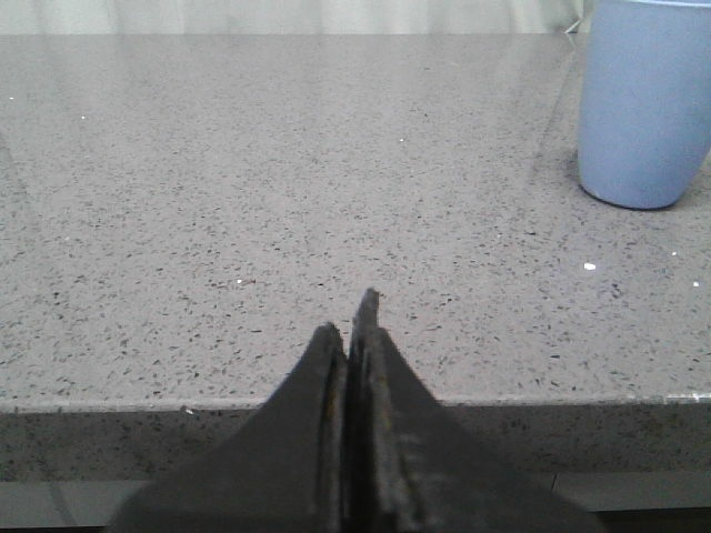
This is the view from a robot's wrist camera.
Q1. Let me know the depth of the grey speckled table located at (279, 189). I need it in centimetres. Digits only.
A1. 32.4

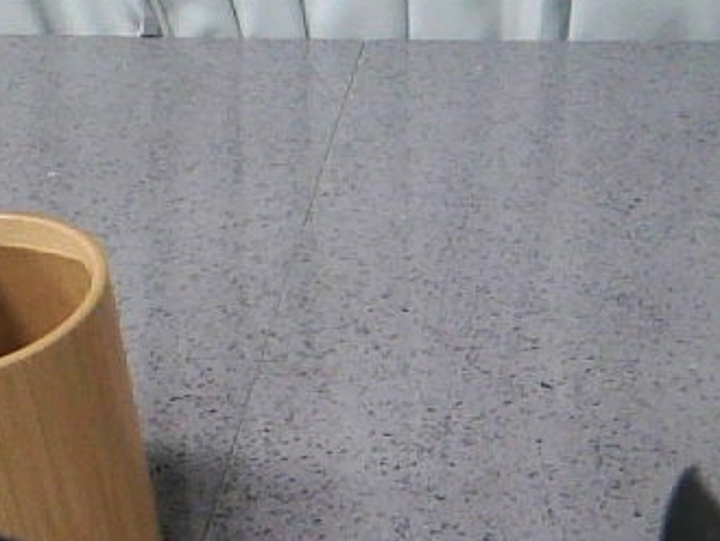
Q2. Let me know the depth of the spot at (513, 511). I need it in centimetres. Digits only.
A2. 39.2

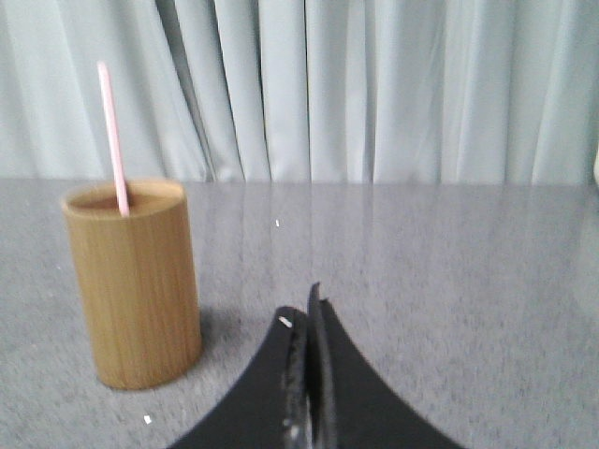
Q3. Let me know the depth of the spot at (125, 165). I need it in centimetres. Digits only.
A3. 84.6

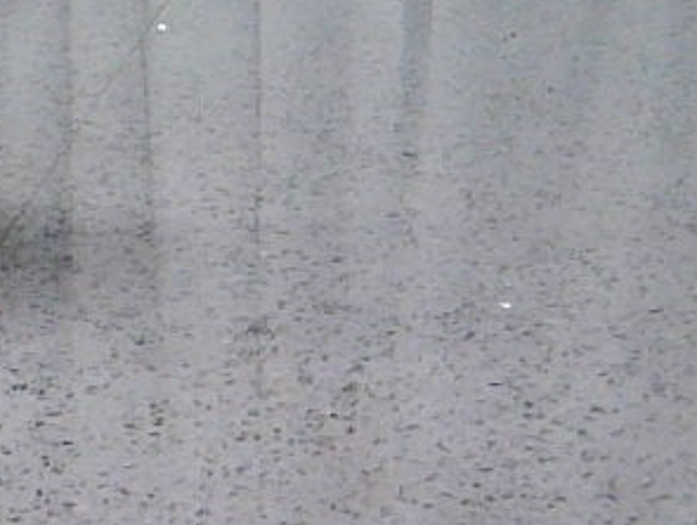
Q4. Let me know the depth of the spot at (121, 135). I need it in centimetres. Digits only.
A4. 43.0

